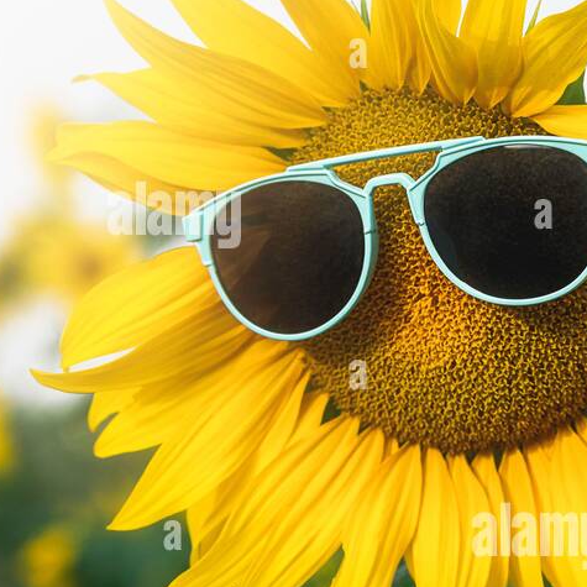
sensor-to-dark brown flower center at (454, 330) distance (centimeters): 57.4
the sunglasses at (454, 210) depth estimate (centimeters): 56.3
